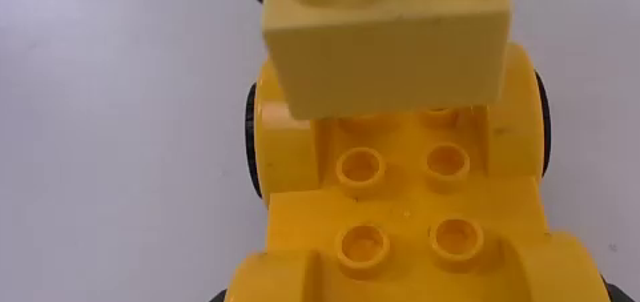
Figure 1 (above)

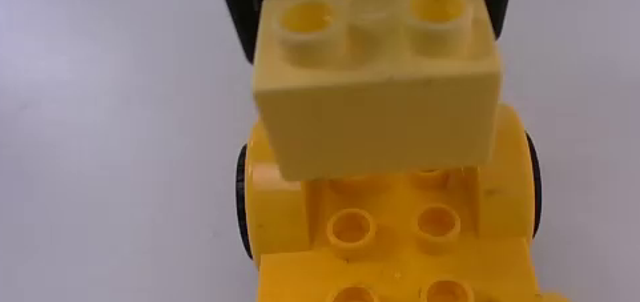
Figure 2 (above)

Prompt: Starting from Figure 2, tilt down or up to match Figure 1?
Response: Down

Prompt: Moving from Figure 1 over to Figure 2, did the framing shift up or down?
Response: Up

